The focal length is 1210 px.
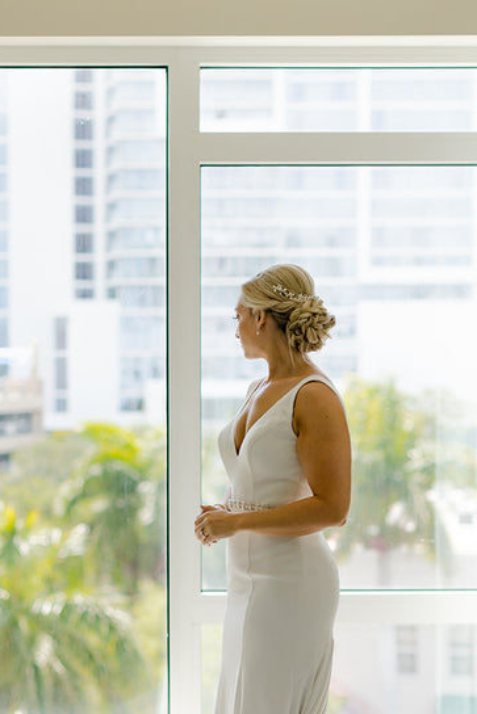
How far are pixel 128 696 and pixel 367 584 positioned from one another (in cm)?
93

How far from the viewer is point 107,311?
167 inches

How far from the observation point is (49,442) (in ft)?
13.8

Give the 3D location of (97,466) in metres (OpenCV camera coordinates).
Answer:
(-0.49, 0.38, 4.20)

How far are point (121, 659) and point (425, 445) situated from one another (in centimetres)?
131

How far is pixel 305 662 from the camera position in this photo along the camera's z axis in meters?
2.85

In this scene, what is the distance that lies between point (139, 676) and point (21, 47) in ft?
7.27

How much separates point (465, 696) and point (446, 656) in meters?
0.16

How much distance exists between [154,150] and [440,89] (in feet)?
3.36

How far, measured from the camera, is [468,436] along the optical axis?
168 inches

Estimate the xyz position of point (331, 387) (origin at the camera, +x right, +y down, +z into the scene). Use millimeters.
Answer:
(230, 77, 2970)

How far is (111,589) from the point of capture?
418 cm

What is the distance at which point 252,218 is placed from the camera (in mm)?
4267

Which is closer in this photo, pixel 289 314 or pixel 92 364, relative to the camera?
pixel 289 314

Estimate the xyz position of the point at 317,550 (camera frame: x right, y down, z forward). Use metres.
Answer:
(0.19, 0.48, 2.95)

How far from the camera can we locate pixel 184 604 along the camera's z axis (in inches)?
164

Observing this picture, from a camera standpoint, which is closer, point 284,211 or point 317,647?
point 317,647

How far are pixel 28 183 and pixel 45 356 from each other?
2.00 ft

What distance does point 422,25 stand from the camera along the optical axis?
13.5ft

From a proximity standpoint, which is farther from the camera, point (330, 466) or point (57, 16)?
point (57, 16)

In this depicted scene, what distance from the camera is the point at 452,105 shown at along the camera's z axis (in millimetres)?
4292
